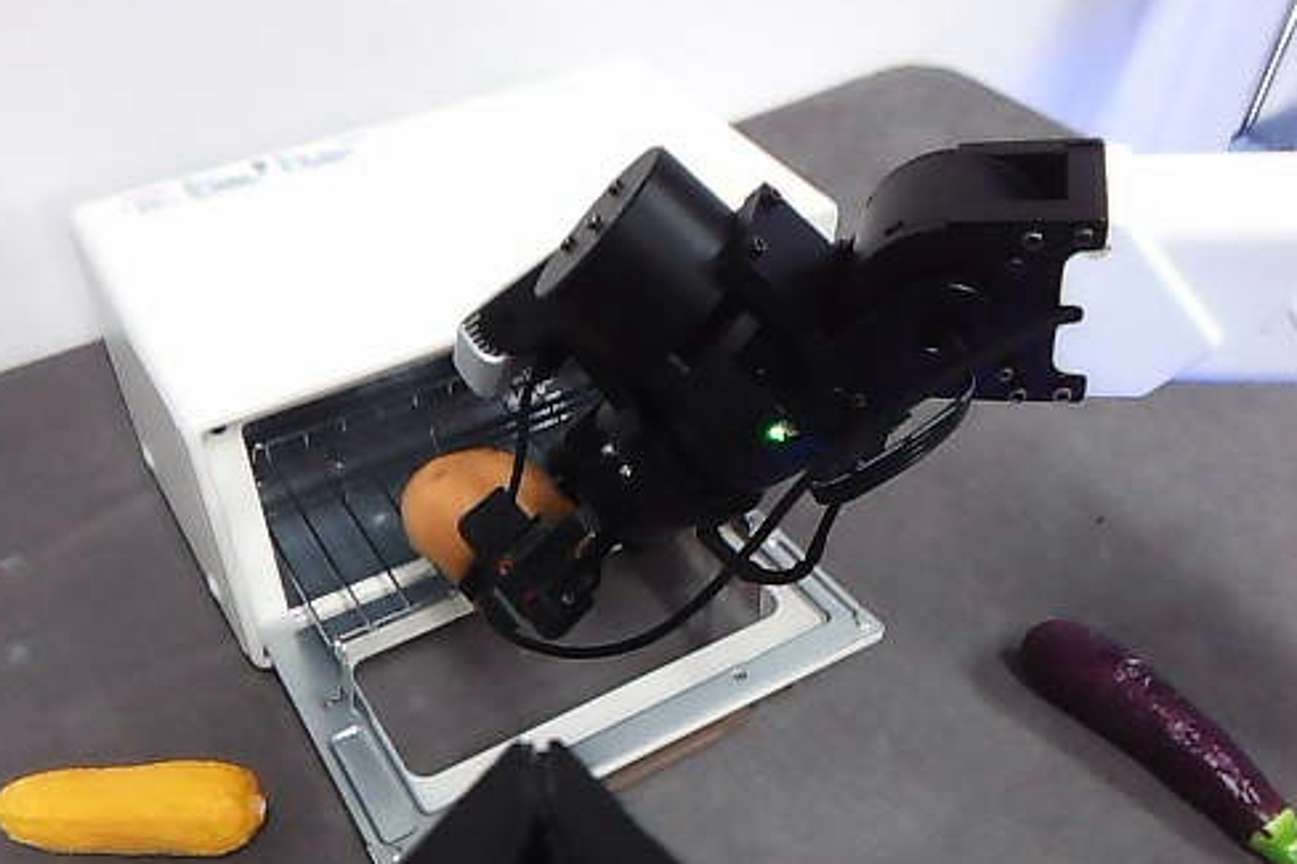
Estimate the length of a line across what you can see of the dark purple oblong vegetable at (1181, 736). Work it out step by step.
Actual span ≈ 3.8 cm
Opposite edges: (1153, 774), (1200, 713)
Span in pixels = sqrt((1200 - 1153)^2 + (774 - 713)^2) = 77 px
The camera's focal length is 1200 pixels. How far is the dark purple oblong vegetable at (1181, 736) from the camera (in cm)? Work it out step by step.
Distance = focal length * actual span / span in pixels = 1200 * 3.8 / 77 = 59.2 cm
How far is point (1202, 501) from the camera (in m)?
0.753
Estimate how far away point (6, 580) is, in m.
0.734
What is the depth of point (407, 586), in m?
0.668
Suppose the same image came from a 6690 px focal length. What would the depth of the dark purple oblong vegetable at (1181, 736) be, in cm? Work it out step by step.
Distance = focal length * actual span / span in pixels = 6690 * 3.8 / 77 = 330.2 cm
